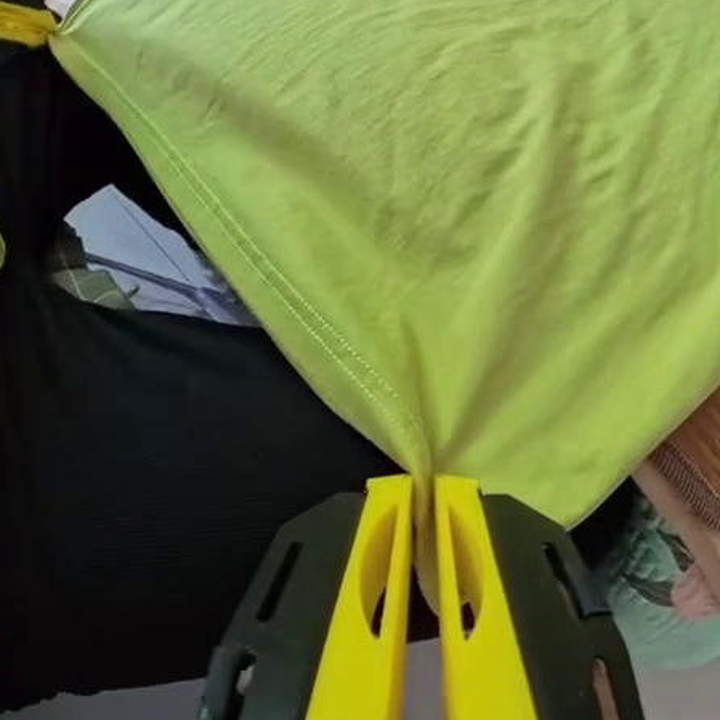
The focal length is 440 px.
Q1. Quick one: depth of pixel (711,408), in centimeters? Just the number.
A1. 19.4

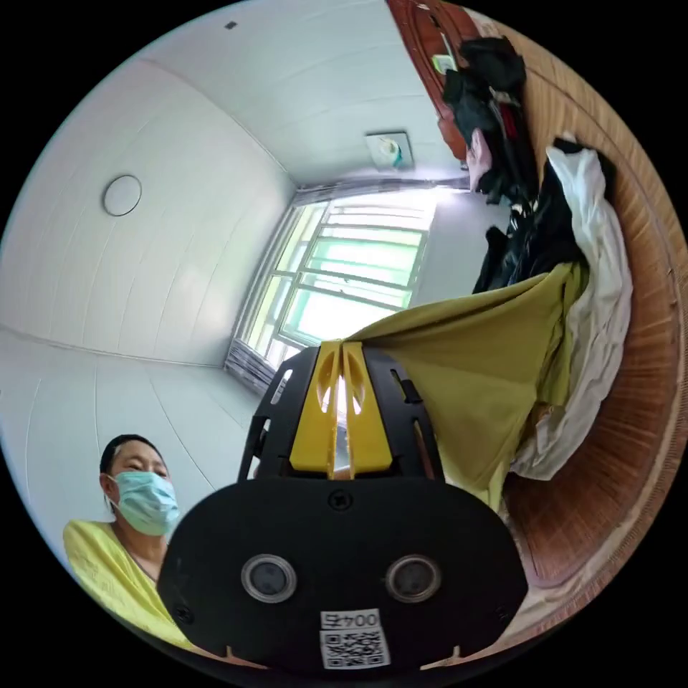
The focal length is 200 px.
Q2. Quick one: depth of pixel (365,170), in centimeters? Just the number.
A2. 198.2

